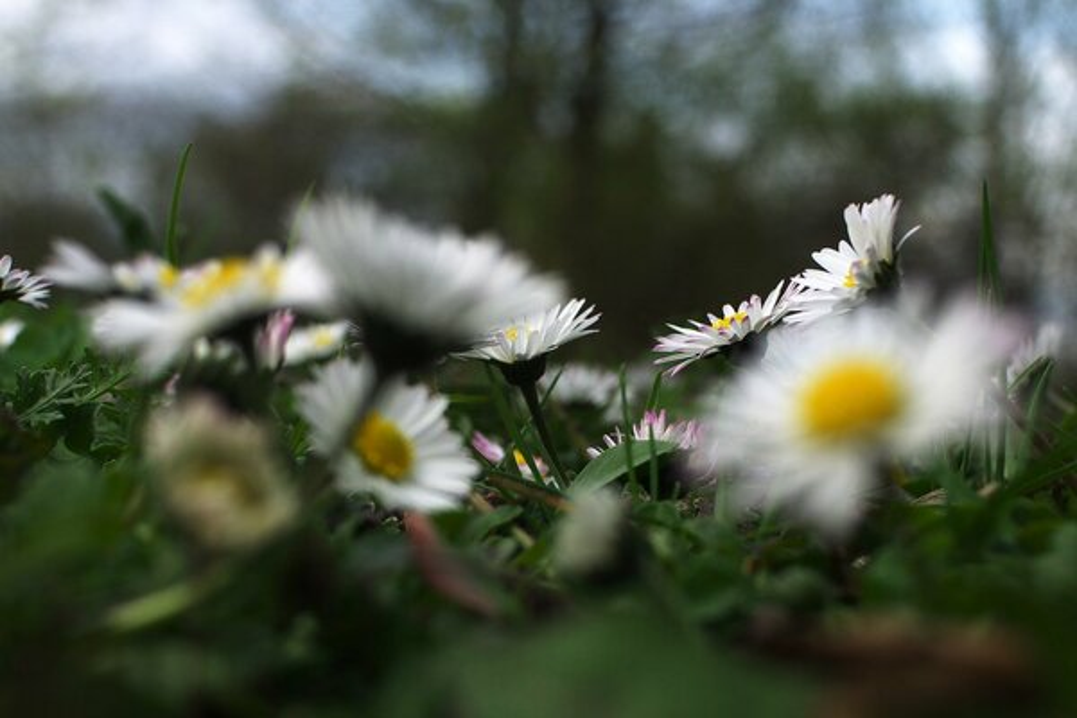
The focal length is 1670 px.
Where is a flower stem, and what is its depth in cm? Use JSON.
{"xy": [542, 431], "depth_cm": 23.2}
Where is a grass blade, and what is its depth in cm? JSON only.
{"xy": [176, 210], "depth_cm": 24.1}
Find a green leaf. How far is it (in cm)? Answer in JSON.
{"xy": [618, 464], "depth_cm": 22.2}
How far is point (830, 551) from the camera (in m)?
0.18
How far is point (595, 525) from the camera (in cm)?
16.0
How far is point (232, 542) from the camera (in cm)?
15.0
